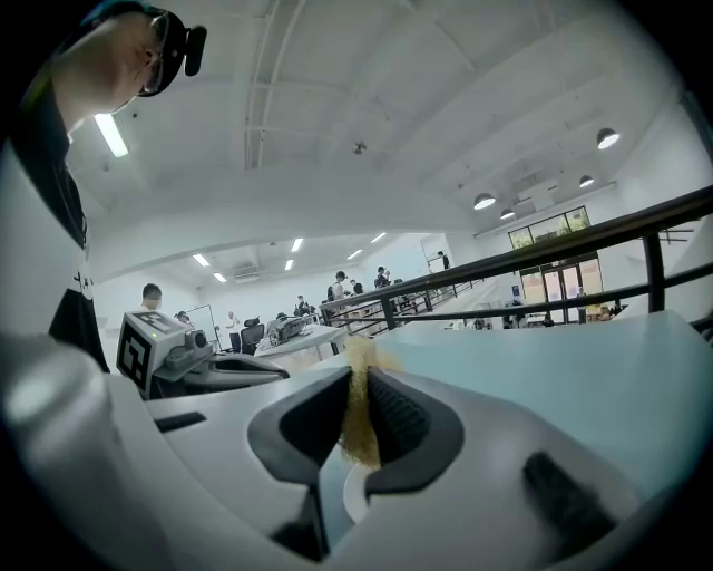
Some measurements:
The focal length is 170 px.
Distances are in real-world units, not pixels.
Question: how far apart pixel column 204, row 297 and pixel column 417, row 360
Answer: 6.87 m

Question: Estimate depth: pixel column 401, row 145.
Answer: 2.69 m

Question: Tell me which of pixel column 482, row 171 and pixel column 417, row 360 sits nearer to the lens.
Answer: pixel column 417, row 360

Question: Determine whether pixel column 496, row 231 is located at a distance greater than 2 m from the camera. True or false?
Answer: true

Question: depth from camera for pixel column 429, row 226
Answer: 4.11 m

